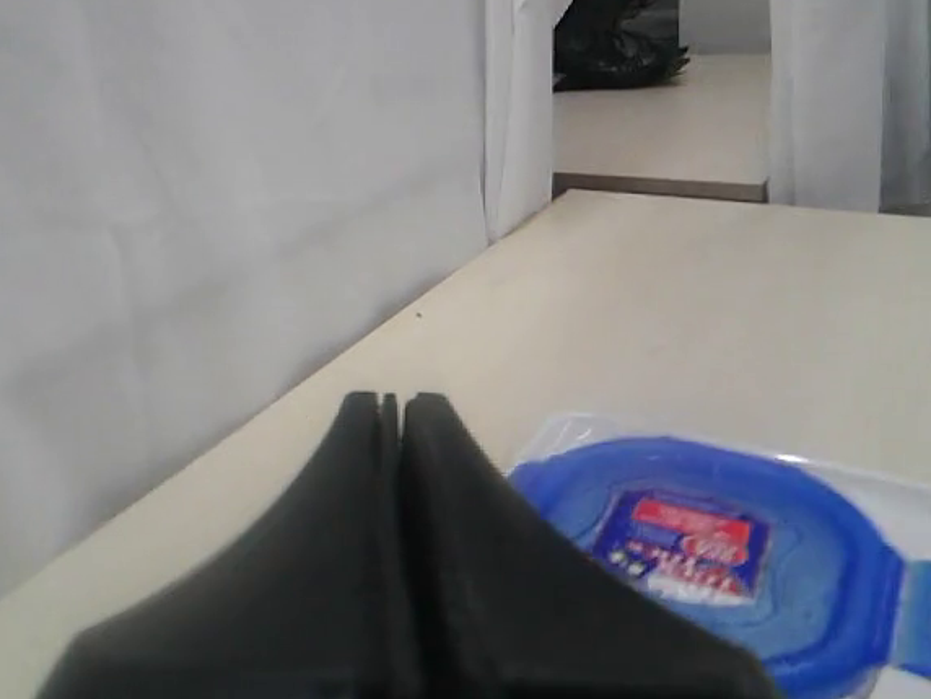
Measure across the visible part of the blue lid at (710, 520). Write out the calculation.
True size: about 7.9 cm
Edge pixels: (603, 443), (889, 650)
Size in the image = sqrt((889 - 603)^2 + (650 - 443)^2) = 353 px
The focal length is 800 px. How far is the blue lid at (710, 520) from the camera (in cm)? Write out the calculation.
Distance from the camera = focal length * true size / size in the image = 800 * 7.9 / 353 = 17.9 cm
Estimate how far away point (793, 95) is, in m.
0.915
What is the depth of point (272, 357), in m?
0.606
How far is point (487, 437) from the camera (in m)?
0.529
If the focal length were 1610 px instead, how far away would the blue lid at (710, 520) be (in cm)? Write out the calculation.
Distance from the camera = focal length * true size / size in the image = 1610 * 7.9 / 353 = 36.0 cm
